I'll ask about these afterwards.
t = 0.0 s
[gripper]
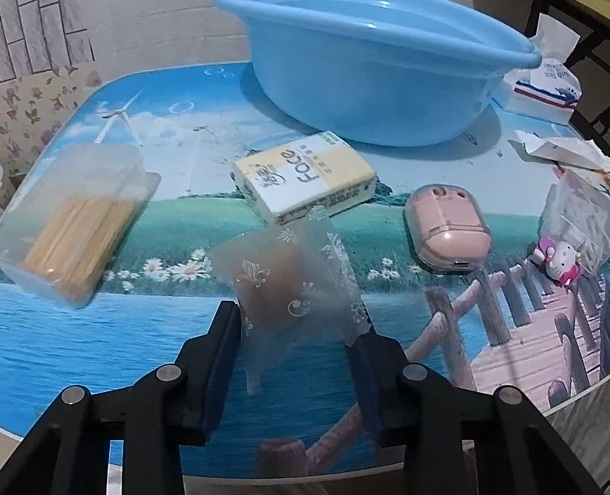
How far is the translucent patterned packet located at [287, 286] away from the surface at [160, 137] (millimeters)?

It comes to 173 millimeters.

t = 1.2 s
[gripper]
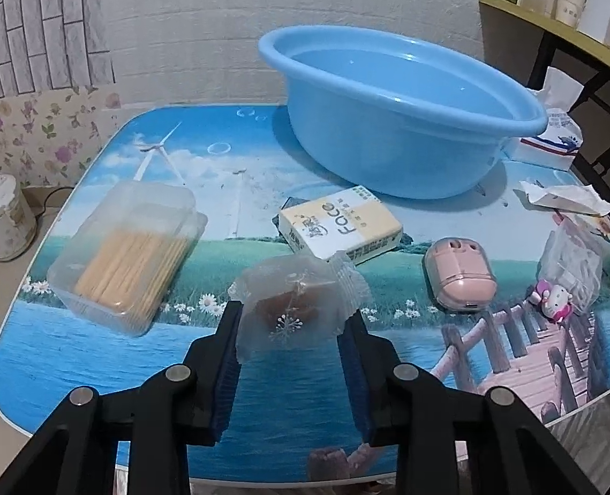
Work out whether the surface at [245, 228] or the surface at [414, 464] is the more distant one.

The farther one is the surface at [245, 228].

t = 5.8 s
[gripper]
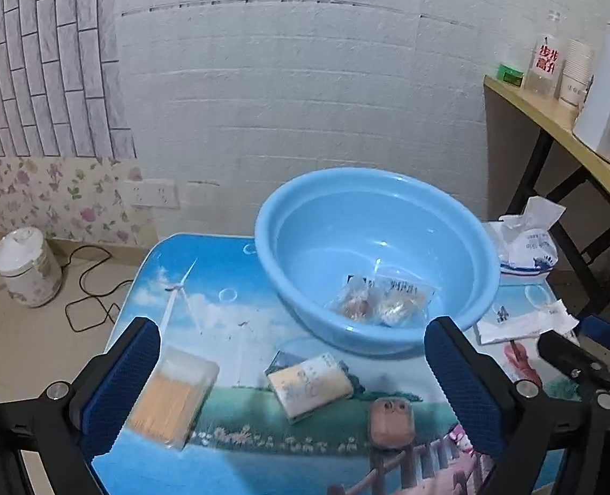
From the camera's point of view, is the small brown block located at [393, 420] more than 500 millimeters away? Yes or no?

No

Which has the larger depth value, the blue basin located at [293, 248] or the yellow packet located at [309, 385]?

It's the blue basin.

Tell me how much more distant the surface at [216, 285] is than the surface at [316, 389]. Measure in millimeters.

Just about 109 millimeters.

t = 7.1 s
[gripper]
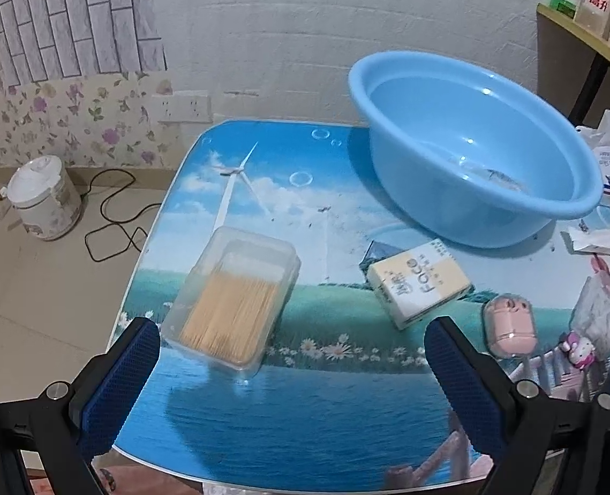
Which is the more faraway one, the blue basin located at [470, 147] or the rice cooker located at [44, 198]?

Probably the rice cooker.

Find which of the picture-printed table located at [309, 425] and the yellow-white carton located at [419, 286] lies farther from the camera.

The yellow-white carton sits farther back.

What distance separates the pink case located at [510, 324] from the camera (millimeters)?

Looks like 189 millimeters.

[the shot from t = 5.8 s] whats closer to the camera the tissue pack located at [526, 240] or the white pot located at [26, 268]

The tissue pack sits closer.

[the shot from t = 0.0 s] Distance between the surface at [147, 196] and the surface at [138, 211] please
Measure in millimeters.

Straight line: 12 millimeters.

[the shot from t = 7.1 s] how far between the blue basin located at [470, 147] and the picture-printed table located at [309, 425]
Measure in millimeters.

It comes to 339 millimeters.

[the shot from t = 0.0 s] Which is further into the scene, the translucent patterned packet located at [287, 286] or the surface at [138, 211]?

That would be the surface at [138, 211].

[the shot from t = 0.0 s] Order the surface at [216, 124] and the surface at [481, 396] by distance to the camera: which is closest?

Should be the surface at [481, 396].

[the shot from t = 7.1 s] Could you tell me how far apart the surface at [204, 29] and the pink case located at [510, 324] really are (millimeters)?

They're about 785 millimeters apart.

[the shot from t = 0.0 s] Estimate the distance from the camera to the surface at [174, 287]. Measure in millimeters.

Its depth is about 142 millimeters.

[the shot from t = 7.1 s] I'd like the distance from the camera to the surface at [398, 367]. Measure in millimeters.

The surface at [398, 367] sits about 199 millimeters away.

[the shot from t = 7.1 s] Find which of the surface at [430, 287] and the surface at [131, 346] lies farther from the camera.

It's the surface at [430, 287].

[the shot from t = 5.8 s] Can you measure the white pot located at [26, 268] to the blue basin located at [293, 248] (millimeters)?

Roughly 960 millimeters.

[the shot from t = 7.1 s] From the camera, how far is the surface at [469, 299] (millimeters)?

The camera is 232 millimeters from the surface at [469, 299].

